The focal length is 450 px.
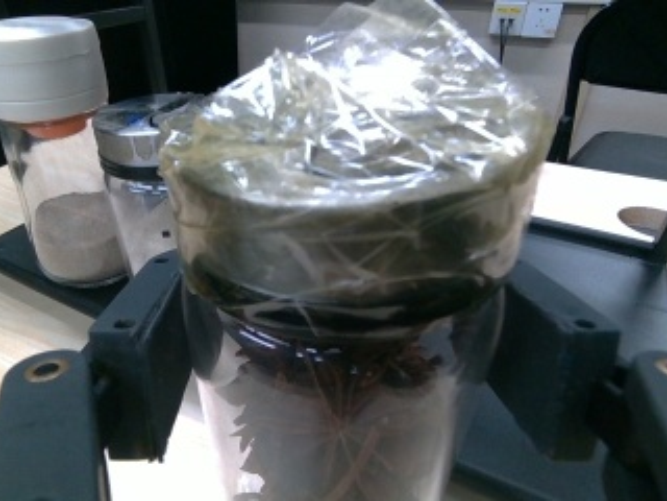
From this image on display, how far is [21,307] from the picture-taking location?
25.7cm

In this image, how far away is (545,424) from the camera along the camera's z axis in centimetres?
7.8

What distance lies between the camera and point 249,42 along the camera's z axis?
5.789 ft

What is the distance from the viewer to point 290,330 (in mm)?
60

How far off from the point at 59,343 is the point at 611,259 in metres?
0.325

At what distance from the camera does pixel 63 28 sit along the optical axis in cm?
18.7

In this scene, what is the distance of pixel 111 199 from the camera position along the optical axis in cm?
19.7

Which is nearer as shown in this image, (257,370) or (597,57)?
(257,370)

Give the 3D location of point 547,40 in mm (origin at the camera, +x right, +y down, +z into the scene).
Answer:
(610, -603, 1365)

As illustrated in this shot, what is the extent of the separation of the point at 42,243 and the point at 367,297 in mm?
241

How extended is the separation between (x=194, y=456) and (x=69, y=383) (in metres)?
0.150

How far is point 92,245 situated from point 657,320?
30.1cm

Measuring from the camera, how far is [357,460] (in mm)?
71

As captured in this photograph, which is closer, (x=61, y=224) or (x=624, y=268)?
(x=61, y=224)

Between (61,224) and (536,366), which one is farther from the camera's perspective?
(61,224)

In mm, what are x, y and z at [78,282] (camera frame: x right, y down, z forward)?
(-146, 18, 246)

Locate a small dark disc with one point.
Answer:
(655,222)

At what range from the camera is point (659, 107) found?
1326 millimetres
